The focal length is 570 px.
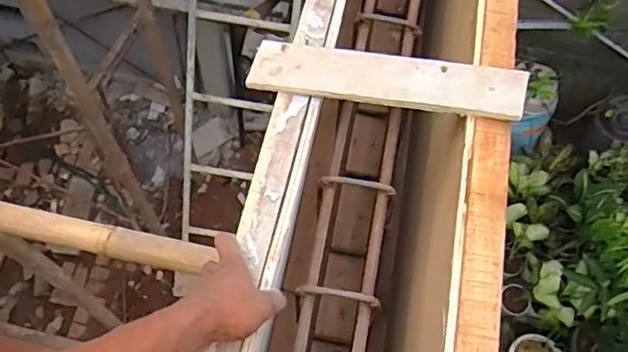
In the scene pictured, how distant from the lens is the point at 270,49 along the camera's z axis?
27.61 inches

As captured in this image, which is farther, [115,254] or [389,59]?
[115,254]

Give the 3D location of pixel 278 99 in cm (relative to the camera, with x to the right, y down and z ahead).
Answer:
(-4.3, -9.1, 68.0)

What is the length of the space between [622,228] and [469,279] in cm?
156.3

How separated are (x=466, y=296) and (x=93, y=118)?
2.03 metres

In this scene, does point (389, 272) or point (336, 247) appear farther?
point (389, 272)

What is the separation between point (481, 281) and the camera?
0.55m

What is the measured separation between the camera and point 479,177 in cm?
60.4

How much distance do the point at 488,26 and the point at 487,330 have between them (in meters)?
0.36

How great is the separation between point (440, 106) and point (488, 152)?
0.07 metres

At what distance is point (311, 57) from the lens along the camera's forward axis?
69.6 centimetres

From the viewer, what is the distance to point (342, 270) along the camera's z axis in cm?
87.7

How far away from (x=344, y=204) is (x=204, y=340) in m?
0.48

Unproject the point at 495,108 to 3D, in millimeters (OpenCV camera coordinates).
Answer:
(198, -74, 628)

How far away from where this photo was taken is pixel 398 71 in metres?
0.66

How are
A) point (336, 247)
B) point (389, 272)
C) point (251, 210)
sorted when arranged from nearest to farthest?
point (251, 210)
point (336, 247)
point (389, 272)

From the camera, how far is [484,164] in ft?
2.00

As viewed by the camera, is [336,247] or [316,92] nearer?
[316,92]

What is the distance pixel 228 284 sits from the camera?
51.2cm

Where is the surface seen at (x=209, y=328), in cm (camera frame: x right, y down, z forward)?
(-8.5, 12.5, 46.3)

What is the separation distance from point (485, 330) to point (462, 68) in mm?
292

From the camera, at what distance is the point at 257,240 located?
0.60 meters

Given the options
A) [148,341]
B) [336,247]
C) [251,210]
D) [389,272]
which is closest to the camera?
[148,341]
